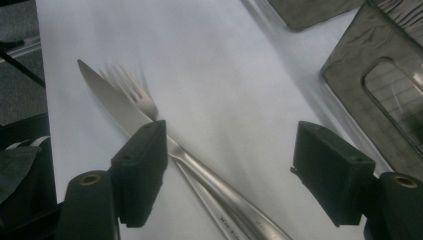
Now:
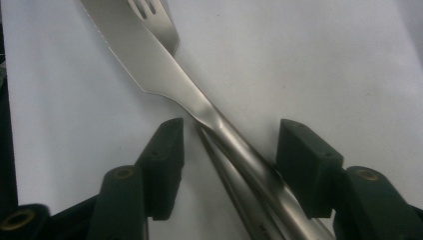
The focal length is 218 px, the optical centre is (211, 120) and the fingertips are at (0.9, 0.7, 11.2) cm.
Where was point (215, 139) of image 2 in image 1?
[188, 170]
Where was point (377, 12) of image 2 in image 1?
[275, 76]
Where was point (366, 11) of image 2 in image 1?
[268, 76]
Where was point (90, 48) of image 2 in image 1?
[103, 124]
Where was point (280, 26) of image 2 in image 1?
[219, 93]
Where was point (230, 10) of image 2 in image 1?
[187, 89]
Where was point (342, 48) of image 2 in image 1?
[258, 100]
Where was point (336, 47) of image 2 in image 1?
[254, 100]
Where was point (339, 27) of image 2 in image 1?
[254, 88]
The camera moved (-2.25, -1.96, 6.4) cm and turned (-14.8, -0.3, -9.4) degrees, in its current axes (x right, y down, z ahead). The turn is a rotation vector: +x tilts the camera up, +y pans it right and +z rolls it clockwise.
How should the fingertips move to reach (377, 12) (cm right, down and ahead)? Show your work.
Same point in image 1: (275, 76)
Lens distortion: small
With the camera's turn undone = (275, 76) rotated by (14.8, 0.3, 9.4) degrees = (294, 26)
Disparity in x = 294 - 377 = -83 px
Pixels from centre = 294 - 211 = 83 px
Depth = (focal length * move right - pixels from centre * move ahead) / disparity = (218 * (-2.25) - 83 * 6.4) / (-83) = (-490.5 - 531.2) / (-83) = -1021.7 / (-83) = 12.3 cm
Right of the camera = (x - centre x) * depth / focal length = (377 - 211) * 12.3 / 218 = 9.4 cm
Down from the camera = (y - centre y) * depth / focal length = (12 - 120) * 12.3 / 218 = -6.1 cm
Offset = (right, down, depth) - fingertips = (9.4, -6.1, 12.3) - (0.9, 0.7, 11.2) = (8.5, -6.8, 1.1) cm
Would the fingertips close on that exact spot? no
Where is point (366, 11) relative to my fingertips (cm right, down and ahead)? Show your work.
Same point in image 1: (268, 76)
Lens distortion: small
With the camera's turn undone = (268, 76) rotated by (14.8, 0.3, 9.4) degrees = (286, 24)
Disparity in x = 286 - 366 = -80 px
Pixels from centre = 286 - 211 = 75 px
Depth = (focal length * move right - pixels from centre * move ahead) / disparity = (218 * (-2.25) - 75 * 6.4) / (-80) = (-490.5 - 480) / (-80) = -970.5 / (-80) = 12.1 cm
Right of the camera = (x - centre x) * depth / focal length = (366 - 211) * 12.1 / 218 = 8.6 cm
Down from the camera = (y - centre y) * depth / focal length = (11 - 120) * 12.1 / 218 = -6.0 cm
Offset = (right, down, depth) - fingertips = (8.6, -6.0, 12.1) - (0.9, 0.7, 11.2) = (7.7, -6.7, 0.9) cm
Would the fingertips close on that exact spot? no
